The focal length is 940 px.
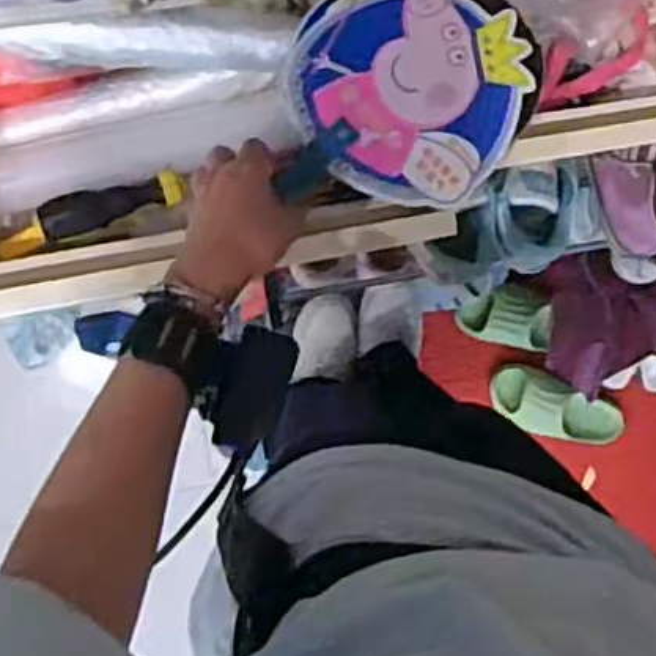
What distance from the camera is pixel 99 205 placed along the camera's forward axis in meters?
0.740

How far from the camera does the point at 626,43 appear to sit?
741mm

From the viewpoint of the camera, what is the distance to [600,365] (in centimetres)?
147.2

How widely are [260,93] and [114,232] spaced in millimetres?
157

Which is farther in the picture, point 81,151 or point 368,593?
point 81,151

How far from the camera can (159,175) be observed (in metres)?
0.726

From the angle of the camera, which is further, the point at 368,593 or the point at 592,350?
the point at 592,350

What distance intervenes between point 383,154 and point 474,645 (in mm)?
371

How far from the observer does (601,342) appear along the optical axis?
144.6 centimetres

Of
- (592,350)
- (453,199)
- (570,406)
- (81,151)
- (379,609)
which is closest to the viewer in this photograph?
(379,609)

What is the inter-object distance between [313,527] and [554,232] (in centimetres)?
61.5

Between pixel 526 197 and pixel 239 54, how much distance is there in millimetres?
426

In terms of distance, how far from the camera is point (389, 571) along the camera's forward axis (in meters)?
0.455

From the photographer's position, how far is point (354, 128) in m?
0.653

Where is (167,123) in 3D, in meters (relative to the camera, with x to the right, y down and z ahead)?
(-0.125, -0.160, 0.738)

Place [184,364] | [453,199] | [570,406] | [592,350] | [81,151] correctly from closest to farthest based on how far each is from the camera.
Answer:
1. [184,364]
2. [453,199]
3. [81,151]
4. [592,350]
5. [570,406]

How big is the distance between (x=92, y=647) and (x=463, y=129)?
1.385 ft

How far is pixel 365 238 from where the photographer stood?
2.169 ft

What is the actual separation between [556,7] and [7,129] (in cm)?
43.8

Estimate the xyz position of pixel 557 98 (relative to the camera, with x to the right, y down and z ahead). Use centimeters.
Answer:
(19.1, -19.1, 75.5)

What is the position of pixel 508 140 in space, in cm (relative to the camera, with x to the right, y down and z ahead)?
(12.9, -13.4, 65.5)

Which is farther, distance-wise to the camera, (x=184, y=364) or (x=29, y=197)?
(x=29, y=197)

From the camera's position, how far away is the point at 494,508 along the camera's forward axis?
54.3 centimetres
